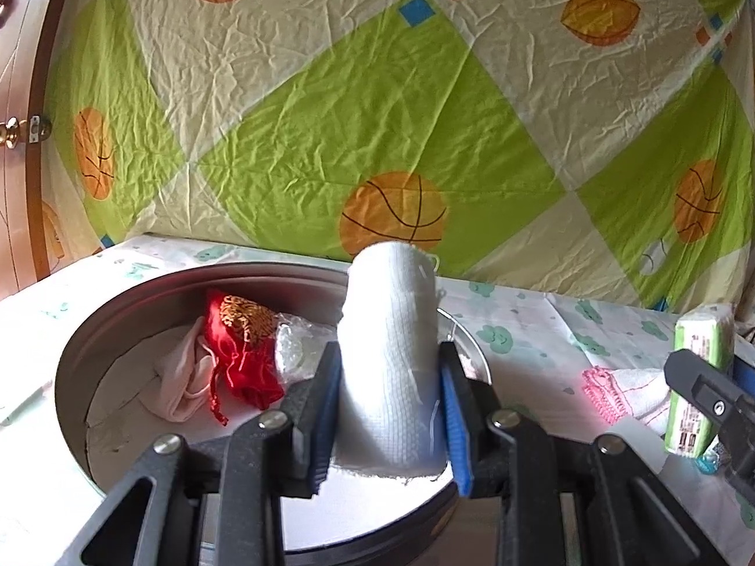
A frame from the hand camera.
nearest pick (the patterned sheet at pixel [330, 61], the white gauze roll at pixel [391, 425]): white gauze roll
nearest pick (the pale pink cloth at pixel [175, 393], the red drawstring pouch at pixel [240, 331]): pale pink cloth
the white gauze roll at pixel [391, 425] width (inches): 1
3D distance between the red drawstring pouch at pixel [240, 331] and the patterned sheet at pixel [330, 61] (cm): 36
